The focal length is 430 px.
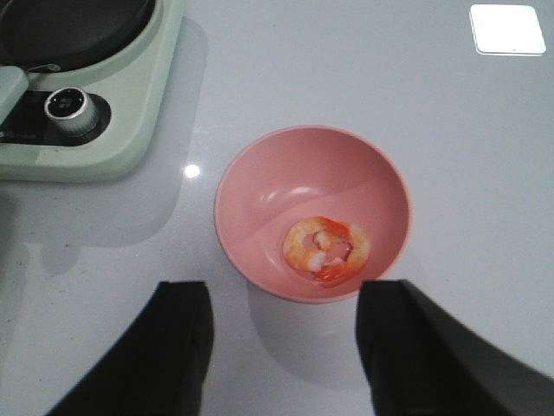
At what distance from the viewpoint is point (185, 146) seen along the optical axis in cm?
39.1

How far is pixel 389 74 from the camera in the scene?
0.424m

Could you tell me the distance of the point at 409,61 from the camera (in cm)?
43.1

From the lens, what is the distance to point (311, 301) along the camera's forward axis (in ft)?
0.861

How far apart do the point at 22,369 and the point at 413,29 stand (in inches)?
18.33

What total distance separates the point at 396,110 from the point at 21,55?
1.076 ft

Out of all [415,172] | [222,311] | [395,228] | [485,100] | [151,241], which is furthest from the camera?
[485,100]

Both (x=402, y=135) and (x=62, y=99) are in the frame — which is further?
(x=402, y=135)

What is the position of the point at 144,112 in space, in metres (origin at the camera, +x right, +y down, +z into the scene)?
(-0.102, -0.067, 0.336)

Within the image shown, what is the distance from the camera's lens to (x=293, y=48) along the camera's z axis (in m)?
0.444

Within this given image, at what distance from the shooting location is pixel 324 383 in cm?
29.6

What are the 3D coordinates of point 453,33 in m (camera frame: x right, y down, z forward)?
(0.186, -0.171, 0.447)

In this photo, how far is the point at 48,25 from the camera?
380 mm

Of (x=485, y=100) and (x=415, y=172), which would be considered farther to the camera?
(x=485, y=100)

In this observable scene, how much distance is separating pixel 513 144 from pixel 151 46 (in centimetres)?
32.8

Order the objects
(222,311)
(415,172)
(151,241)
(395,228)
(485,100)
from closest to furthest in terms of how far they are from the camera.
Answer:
(395,228) < (222,311) < (151,241) < (415,172) < (485,100)

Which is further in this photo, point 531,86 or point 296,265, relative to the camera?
point 531,86

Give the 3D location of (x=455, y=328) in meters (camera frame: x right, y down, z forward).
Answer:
(0.037, 0.026, 0.087)

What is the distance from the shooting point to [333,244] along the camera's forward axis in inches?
12.71

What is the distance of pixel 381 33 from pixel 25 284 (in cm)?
40.6

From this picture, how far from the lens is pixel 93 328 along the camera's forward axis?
31.8cm

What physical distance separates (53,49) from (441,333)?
0.376m
